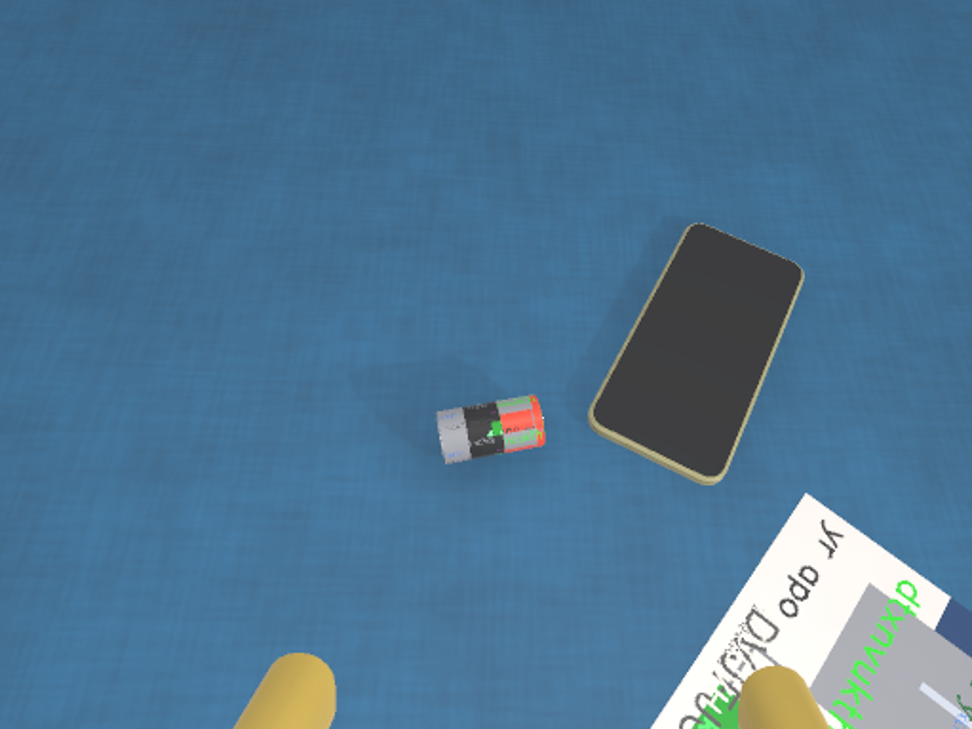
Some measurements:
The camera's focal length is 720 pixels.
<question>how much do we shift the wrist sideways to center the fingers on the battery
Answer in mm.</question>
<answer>Left: 27mm.</answer>
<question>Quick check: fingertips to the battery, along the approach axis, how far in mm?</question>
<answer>Around 242mm.</answer>
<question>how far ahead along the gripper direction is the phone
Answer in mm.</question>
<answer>Around 298mm.</answer>
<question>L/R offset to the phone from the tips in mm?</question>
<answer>Right: 83mm.</answer>
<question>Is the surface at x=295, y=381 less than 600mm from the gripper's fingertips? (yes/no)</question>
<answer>Yes.</answer>
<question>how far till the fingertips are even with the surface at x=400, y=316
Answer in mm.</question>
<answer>Around 309mm.</answer>
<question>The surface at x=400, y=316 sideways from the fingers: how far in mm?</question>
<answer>Left: 82mm.</answer>
